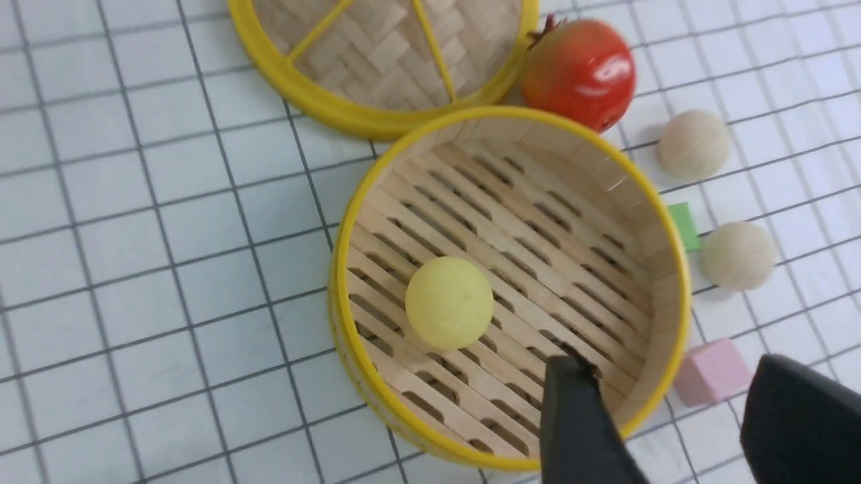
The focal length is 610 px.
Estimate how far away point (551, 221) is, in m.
0.416
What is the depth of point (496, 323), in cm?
39.5
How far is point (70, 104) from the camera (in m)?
0.390
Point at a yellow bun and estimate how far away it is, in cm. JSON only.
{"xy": [448, 303], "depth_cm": 34.9}
